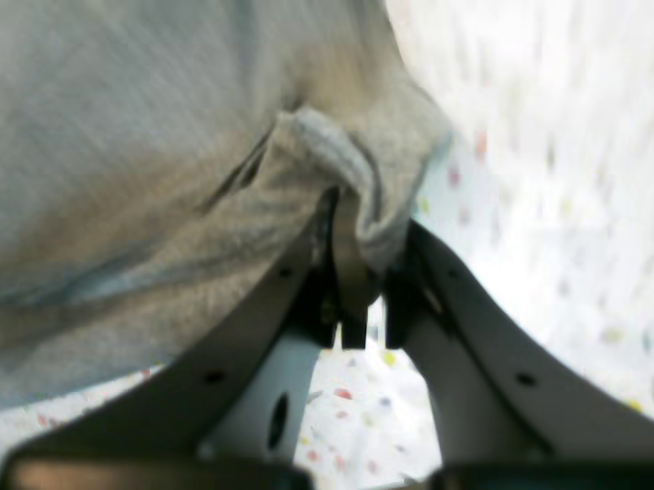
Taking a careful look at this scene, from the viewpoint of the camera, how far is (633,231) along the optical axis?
19.4 cm

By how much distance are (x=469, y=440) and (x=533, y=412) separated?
22 millimetres

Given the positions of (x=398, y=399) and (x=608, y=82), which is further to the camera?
(x=398, y=399)

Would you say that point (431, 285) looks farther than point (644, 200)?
No

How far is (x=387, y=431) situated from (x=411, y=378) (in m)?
0.049

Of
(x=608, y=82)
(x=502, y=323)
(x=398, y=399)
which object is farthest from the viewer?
(x=398, y=399)

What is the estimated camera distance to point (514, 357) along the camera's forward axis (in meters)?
0.058

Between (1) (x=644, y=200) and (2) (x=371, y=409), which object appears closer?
(1) (x=644, y=200)

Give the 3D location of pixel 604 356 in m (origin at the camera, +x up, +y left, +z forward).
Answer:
(-0.070, -0.173, 0.214)

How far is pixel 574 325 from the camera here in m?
0.217

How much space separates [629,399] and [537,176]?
0.154 meters

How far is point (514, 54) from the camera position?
0.193 metres

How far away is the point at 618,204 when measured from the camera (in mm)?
194

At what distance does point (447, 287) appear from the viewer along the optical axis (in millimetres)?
76

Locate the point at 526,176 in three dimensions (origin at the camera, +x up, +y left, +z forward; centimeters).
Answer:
(4.0, -11.7, 20.7)

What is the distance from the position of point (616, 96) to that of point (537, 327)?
0.460ft

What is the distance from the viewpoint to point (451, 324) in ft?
0.219

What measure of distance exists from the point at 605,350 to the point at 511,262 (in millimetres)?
80

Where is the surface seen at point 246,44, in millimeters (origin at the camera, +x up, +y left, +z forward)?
(103, 40, 196)

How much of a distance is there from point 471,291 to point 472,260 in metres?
0.166

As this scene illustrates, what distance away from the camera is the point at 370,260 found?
0.093 meters

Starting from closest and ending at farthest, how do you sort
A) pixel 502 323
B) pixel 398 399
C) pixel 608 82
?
pixel 502 323
pixel 608 82
pixel 398 399

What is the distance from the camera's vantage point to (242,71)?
0.200 metres
